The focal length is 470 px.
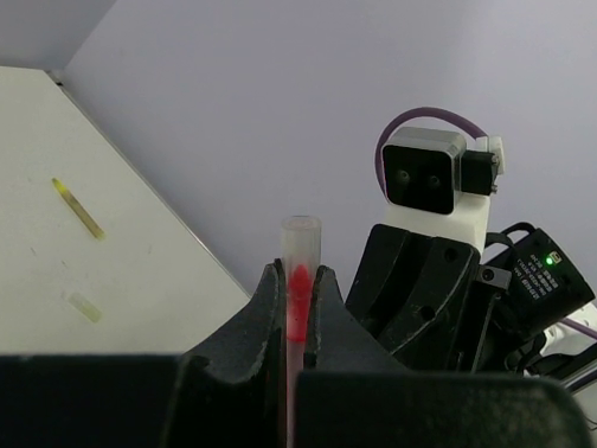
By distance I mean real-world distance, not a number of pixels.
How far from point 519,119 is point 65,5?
29.15 inches

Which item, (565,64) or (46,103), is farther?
(46,103)

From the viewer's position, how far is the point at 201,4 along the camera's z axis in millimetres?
788

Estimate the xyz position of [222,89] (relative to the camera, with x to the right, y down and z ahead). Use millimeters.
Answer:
(-133, -235, 815)

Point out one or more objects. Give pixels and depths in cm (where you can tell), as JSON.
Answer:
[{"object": "short pale clear tube-like cap", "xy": [299, 240]}, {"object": "small pale yellow-green stub cap", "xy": [87, 308], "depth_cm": 55.0}]

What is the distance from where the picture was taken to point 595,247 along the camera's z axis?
0.742m

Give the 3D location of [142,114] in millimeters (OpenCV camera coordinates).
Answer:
(-283, -200, 858)

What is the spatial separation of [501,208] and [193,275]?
1.708 feet

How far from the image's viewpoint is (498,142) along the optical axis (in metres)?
0.249

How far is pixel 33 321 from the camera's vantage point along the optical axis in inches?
19.29

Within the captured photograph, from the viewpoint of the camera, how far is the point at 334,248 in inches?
33.04

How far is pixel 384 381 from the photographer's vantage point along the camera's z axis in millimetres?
34

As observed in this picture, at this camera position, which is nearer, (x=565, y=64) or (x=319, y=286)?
(x=319, y=286)

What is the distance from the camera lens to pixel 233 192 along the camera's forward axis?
0.856 m

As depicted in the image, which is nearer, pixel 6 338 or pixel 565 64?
pixel 6 338

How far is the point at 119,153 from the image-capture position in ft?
2.690

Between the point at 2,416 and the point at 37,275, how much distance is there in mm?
566

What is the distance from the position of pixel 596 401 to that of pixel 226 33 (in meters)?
0.899
